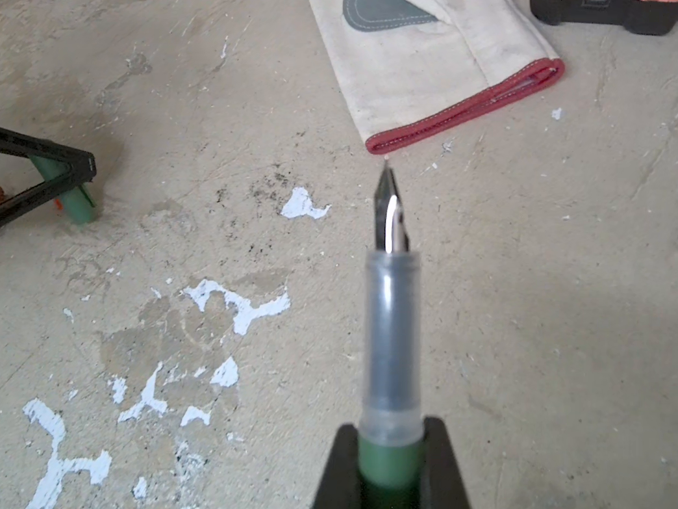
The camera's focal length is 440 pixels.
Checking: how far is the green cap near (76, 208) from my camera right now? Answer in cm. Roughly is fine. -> approx. 31 centimetres
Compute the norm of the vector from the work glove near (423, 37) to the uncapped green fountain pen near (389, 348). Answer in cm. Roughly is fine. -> approx. 25 centimetres
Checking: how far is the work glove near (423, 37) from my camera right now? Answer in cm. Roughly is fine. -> approx. 28 centimetres
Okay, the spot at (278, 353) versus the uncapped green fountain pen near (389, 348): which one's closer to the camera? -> the uncapped green fountain pen near (389, 348)
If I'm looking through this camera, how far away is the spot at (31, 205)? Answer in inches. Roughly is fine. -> approx. 11 inches
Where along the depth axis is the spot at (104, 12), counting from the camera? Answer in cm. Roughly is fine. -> approx. 43 centimetres
